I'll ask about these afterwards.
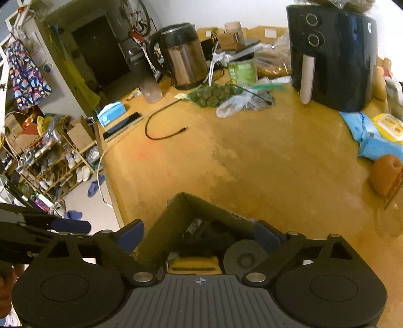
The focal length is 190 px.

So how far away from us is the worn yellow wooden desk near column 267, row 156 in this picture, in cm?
Approximately 37.8 cm

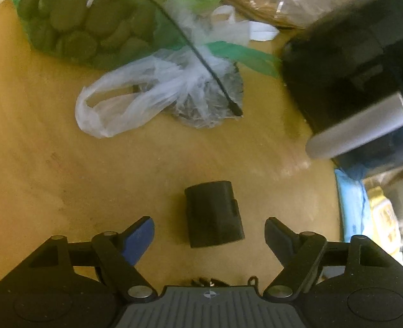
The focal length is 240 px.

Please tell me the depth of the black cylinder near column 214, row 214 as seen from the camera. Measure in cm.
Approximately 16.4 cm

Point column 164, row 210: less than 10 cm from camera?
No

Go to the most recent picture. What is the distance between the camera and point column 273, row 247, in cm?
Approximately 12.3 cm

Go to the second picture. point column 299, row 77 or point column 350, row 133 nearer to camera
Point column 350, row 133

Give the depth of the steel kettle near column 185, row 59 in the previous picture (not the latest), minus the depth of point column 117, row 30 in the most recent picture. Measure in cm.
48.4 cm

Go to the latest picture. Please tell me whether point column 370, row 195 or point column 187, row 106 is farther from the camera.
Point column 370, row 195

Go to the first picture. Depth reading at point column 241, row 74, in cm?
Approximately 56.5 cm

